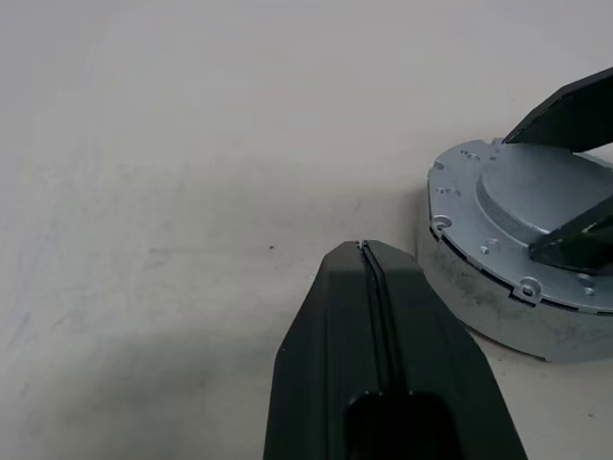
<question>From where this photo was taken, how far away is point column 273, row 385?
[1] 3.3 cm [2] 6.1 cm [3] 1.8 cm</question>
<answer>[2] 6.1 cm</answer>
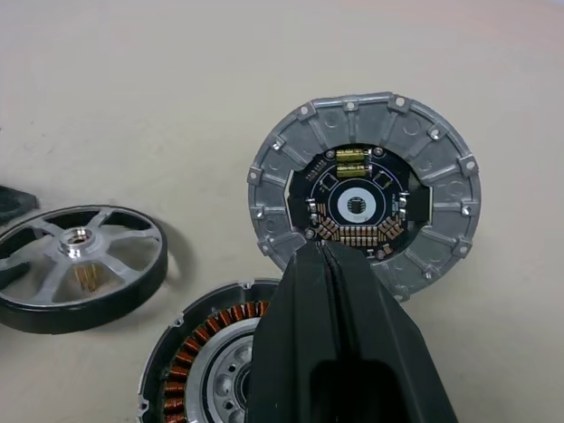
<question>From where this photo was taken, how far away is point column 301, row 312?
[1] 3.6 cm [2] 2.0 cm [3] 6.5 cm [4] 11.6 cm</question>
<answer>[3] 6.5 cm</answer>
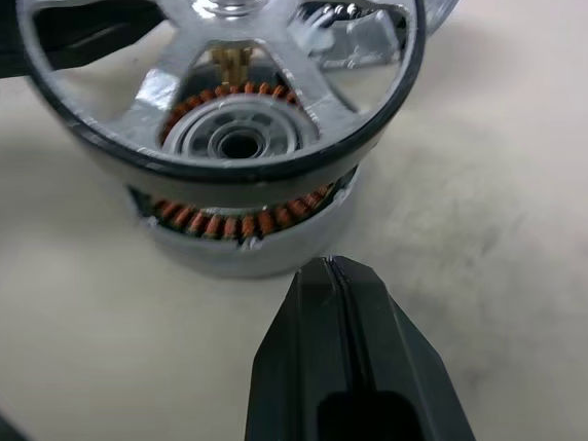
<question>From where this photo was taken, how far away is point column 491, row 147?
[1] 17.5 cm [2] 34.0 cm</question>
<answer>[1] 17.5 cm</answer>
